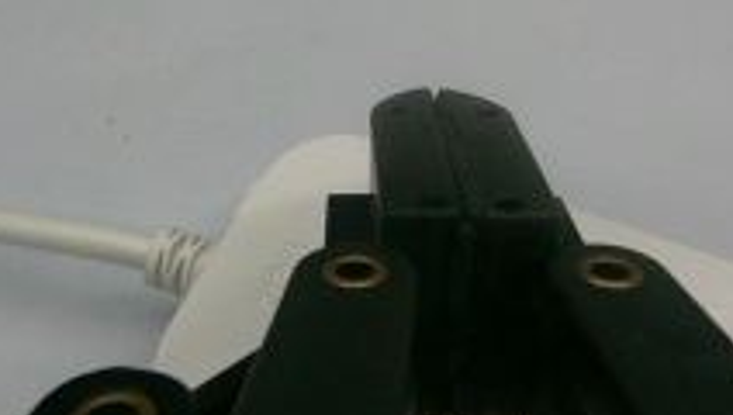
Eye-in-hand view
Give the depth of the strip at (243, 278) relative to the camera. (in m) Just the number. 0.140
